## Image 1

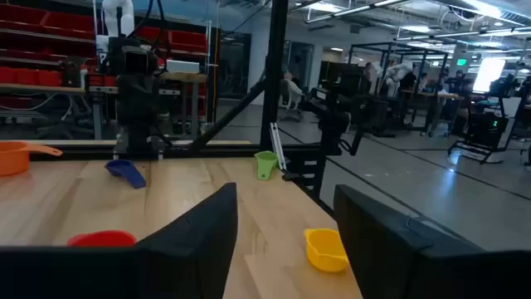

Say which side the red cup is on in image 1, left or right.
left
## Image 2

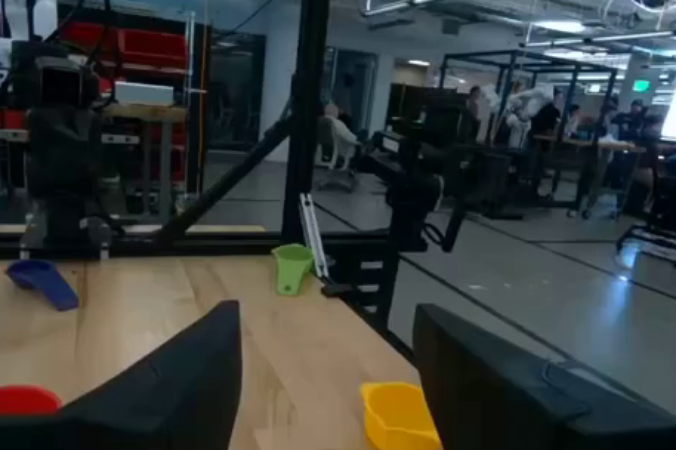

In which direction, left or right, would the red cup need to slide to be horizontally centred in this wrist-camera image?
right
